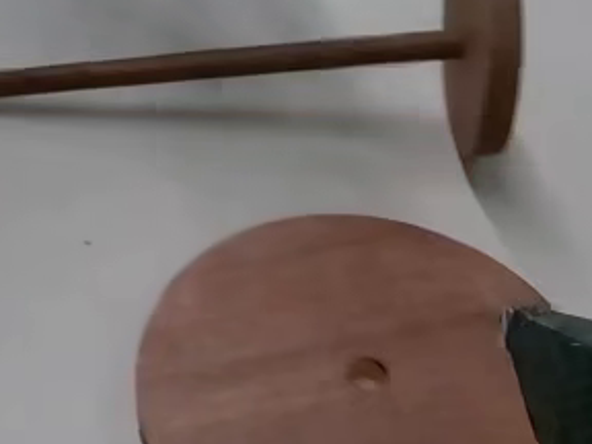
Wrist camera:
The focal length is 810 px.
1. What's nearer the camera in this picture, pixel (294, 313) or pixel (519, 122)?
pixel (294, 313)
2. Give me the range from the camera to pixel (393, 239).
Estimated at 28.9cm.
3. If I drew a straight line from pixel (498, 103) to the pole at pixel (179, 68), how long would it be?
About 11.9cm, straight-line.
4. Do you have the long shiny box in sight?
no
